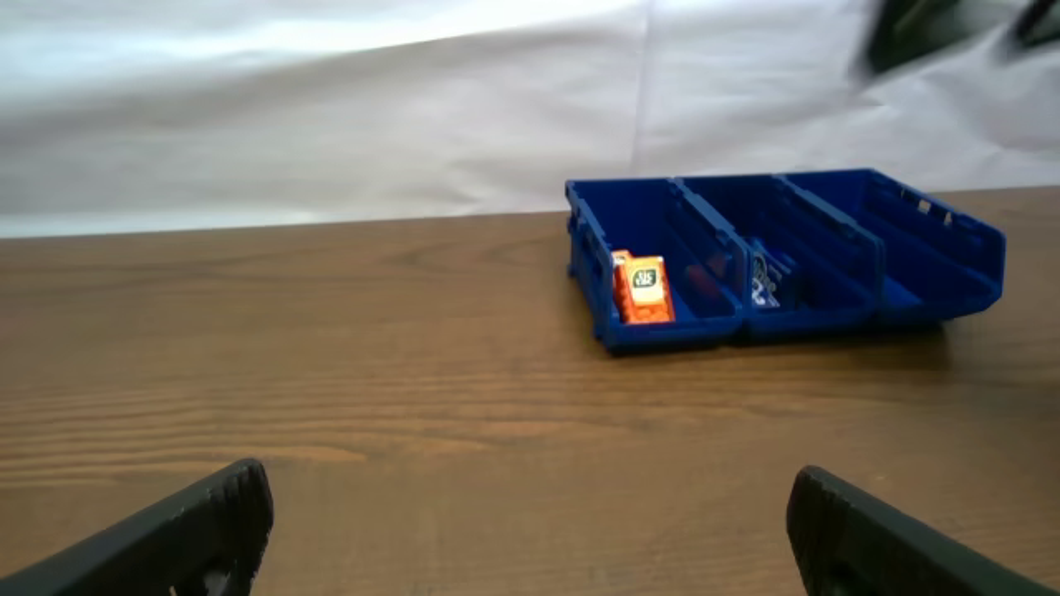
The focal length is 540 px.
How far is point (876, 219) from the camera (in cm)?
49.1
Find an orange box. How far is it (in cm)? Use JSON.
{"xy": [641, 283], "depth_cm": 40.0}
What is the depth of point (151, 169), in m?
0.55
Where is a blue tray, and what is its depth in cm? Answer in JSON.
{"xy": [896, 259], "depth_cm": 46.9}
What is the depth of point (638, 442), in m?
0.33
